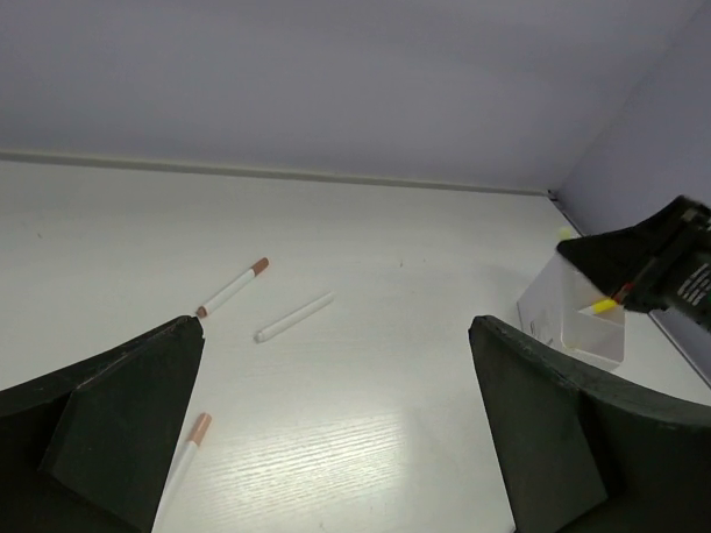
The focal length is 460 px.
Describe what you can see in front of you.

Several white marker-like sticks, some with brown ends, lie on a white table, while another dark gripper on the right is at a white container holding something yellow.

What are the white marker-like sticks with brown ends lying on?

The white table

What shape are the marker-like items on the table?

They are long, thin cylinders.

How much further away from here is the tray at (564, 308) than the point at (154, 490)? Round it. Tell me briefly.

Roughly 47 centimetres.

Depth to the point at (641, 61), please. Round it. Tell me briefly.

It's roughly 84 centimetres from the lens.

